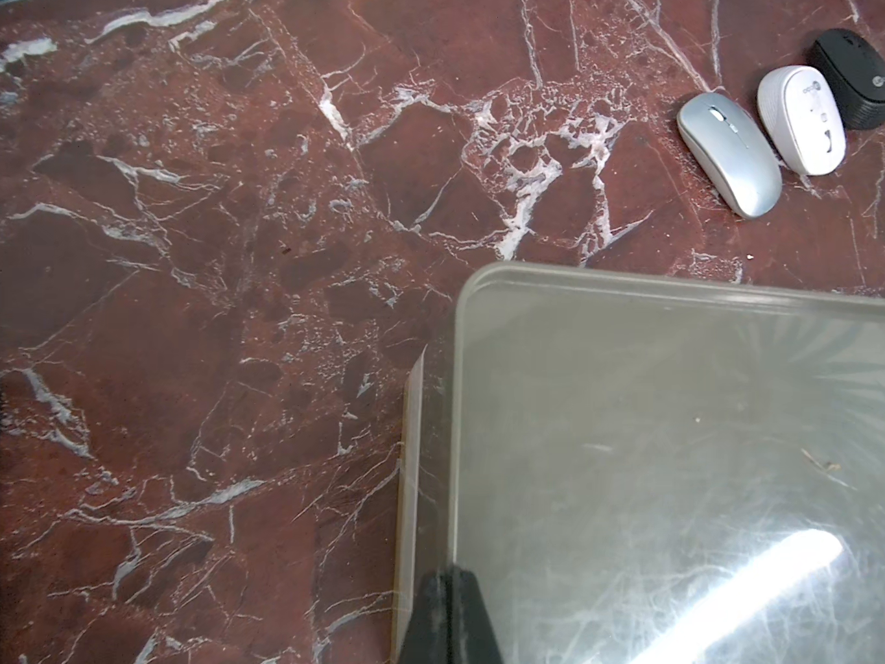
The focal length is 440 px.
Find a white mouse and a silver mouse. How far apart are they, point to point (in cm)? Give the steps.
White mouse: at (800, 113), depth ≈ 37.9 cm
Silver mouse: at (727, 142), depth ≈ 36.6 cm
Offset in the image plane ≈ 7.8 cm
Depth offset = 37.9 - 36.6 = 1.3 cm
Straight-line distance = √(offset in the image plane² + depth offset²) = √(7.8² + 1.3²) = 7.9 cm
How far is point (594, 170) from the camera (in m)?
0.368
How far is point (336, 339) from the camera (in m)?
0.312
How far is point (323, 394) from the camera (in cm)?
30.5
